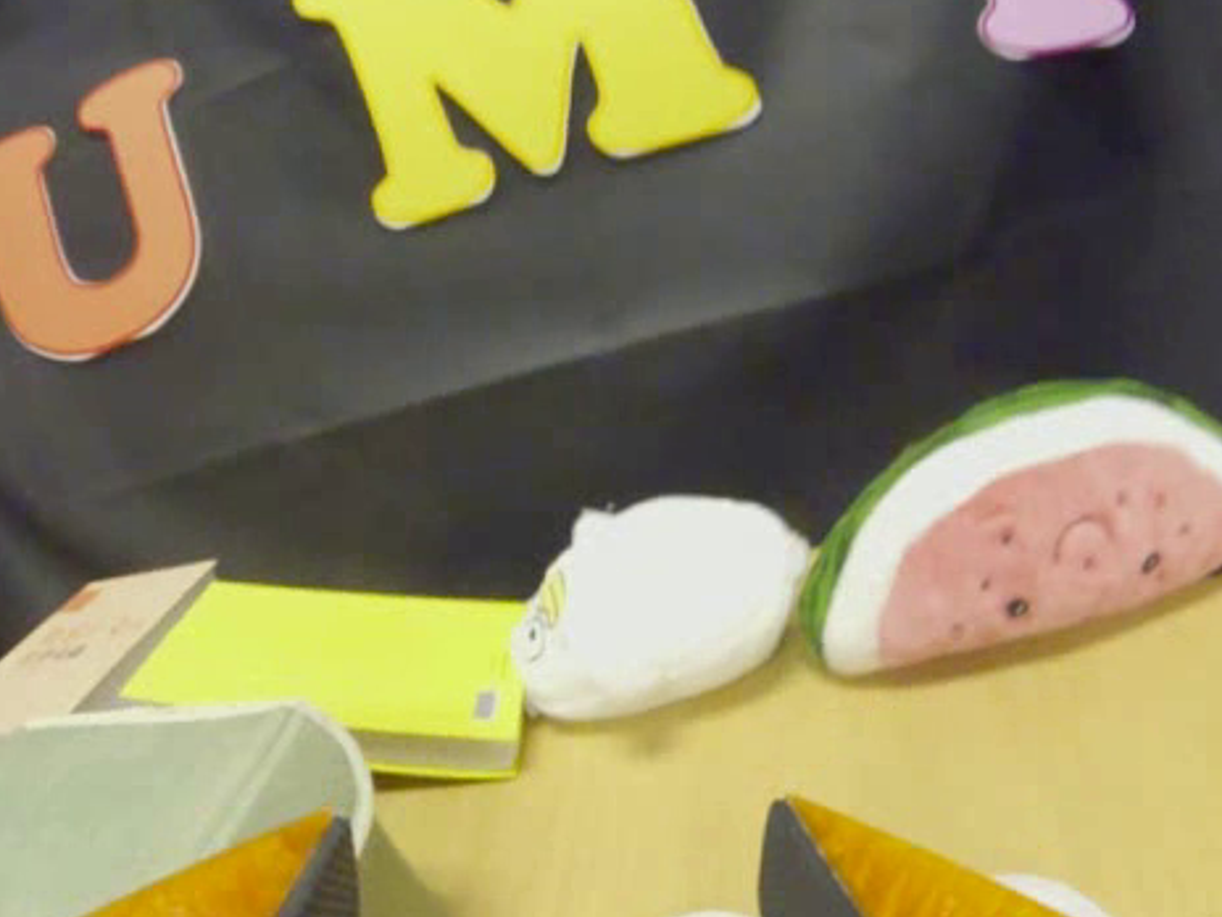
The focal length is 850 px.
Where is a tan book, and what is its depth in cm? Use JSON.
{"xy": [69, 662], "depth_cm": 51.8}
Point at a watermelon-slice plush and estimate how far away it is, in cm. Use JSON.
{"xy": [1049, 523], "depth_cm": 40.9}
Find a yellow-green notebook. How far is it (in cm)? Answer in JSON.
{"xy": [348, 662], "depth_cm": 51.9}
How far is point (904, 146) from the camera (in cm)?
61.1
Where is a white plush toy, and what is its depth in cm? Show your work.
Position in the image: (667, 602)
Opposite edges: (515, 631), (800, 580)
Size in pixels = √((800 - 515)² + (631 - 580)²) = 290 px
Real size ≈ 17.4 cm
Depth = focal length × real size / size in pixels = 850 × 17.4 / 290 = 51.0 cm
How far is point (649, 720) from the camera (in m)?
0.493
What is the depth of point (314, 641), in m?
0.536
